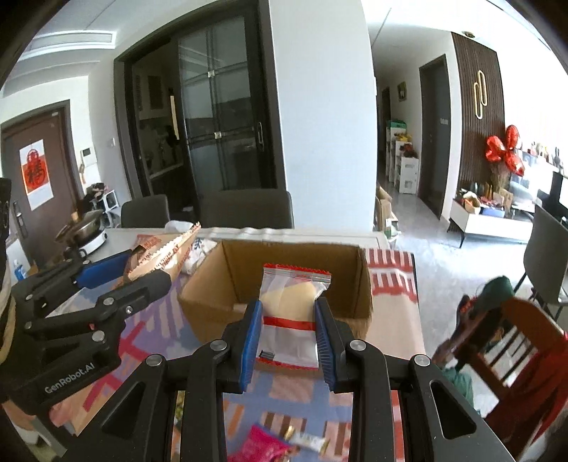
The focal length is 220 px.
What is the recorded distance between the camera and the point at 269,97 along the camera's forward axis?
1135mm

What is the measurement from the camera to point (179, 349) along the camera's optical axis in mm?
337

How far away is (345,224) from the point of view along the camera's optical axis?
4.929 ft

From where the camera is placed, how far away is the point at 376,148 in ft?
3.904

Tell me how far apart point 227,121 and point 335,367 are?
65.45 inches

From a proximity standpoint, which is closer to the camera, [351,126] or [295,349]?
[295,349]

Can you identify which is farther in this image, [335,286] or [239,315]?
[335,286]

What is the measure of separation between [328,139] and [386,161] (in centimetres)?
319.1

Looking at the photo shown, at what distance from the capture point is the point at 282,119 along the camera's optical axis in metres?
1.202

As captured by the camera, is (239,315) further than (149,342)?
No

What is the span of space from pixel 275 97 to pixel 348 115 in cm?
46.1

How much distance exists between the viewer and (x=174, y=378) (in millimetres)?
59

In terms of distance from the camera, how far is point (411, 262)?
1.656ft

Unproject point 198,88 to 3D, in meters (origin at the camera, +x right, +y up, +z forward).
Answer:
(-0.665, 1.175, 1.238)

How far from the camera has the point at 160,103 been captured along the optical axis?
211.8 centimetres

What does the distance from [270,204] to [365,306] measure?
583 mm

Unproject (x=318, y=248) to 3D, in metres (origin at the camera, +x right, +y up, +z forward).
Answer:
(0.046, -0.006, 0.328)
